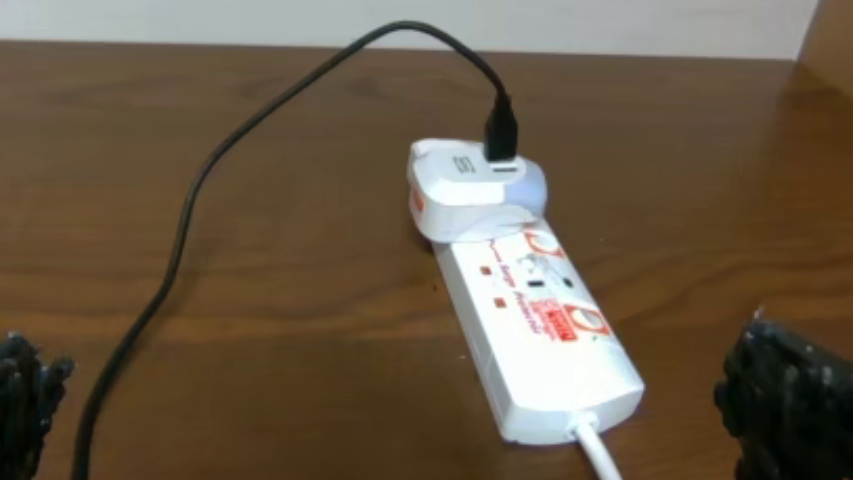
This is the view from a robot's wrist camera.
Say how far the tool tip is from the plug at pixel x=466, y=185. [mm] Number only.
255

If the hand keeps moving straight where it points, how far until the fingertips are level with the strip at pixel x=535, y=330 (mm)? Number only.
173

What direction, left or right, puts the gripper in line with the strip at pixel x=535, y=330?
right

